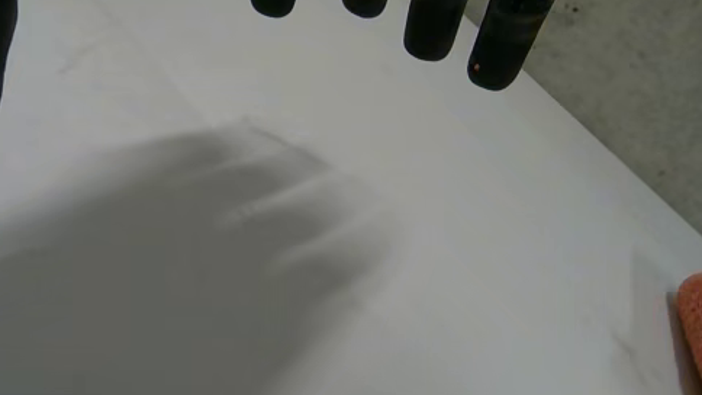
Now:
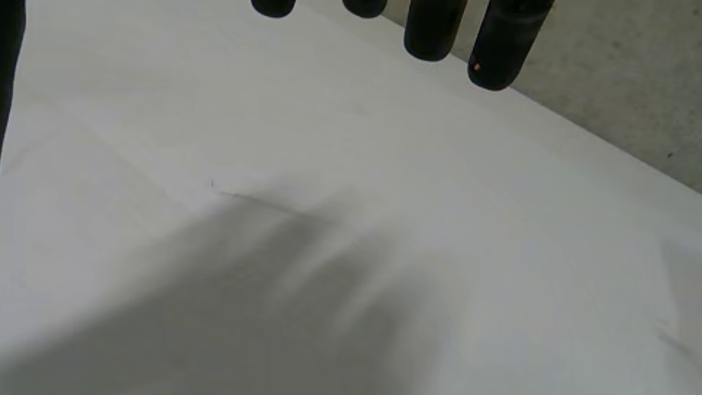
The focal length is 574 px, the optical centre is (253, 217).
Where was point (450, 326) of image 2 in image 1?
[431, 289]
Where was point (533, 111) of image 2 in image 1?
[545, 103]
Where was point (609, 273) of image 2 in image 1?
[581, 272]
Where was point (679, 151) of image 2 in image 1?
[671, 172]
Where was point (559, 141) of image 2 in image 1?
[562, 138]
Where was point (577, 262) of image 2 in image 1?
[555, 255]
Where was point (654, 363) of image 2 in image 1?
[601, 358]
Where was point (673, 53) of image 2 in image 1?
[693, 75]
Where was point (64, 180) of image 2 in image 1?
[101, 82]
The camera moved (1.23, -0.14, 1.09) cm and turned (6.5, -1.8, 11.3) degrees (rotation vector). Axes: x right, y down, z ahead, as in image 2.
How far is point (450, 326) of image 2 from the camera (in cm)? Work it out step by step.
Same point in image 1: (431, 289)
Lens distortion: small
Corrected for the turn = (431, 289) rotated by (-6.5, 1.8, -11.3) degrees = (472, 318)
Disparity in x = 472 - 450 = 22 px
Pixels from centre = 472 - 253 = 219 px
Depth = (focal length × move right - pixels from centre × move ahead) / disparity = (574 × 1.23 - 219 × 1.09) / 22 = (706.02 - 238.71) / 22 = 467.31 / 22 = 21.2 cm
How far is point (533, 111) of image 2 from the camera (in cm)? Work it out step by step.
Same point in image 1: (545, 103)
Lens distortion: small
Corrected for the turn = (545, 103) rotated by (-6.5, 1.8, -11.3) degrees = (540, 112)
Disparity in x = 540 - 533 = 7 px, too small to triangulate
Estimated depth ≈ 58.5 cm
